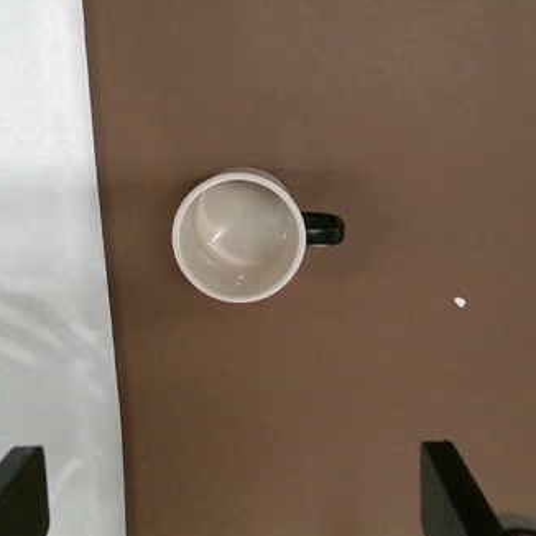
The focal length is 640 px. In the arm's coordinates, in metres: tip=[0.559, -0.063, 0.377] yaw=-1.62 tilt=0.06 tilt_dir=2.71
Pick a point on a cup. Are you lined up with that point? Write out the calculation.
Cup: at (242, 235)
Going straight down, the gripper lands at: (269, 214)
Offset right in the picture ~ -0.023 m
Offset up in the picture ~ -0.018 m
Picture right, in the arm's axes = (cos(yaw), sin(yaw)) = (cos(-1.62), sin(-1.62)) = (-0.049, -0.999)
Picture up, in the arm's axes = (-sin(yaw), cos(yaw)) = (0.999, -0.049)
Move = offset right * picture right + offset up * picture up = -0.023 * (-0.049, -0.999) + (-0.018) * (0.999, -0.049) = (-0.017, 0.024) m
Target = tip + move = (0.559, -0.063) + (-0.017, 0.024) = (0.542, -0.039) m
Distance to move = sqrt((-0.017)**2 + 0.024**2) = 0.029 m
Lined up (within 0.02 m)? 0.029 >= 0.02, so no
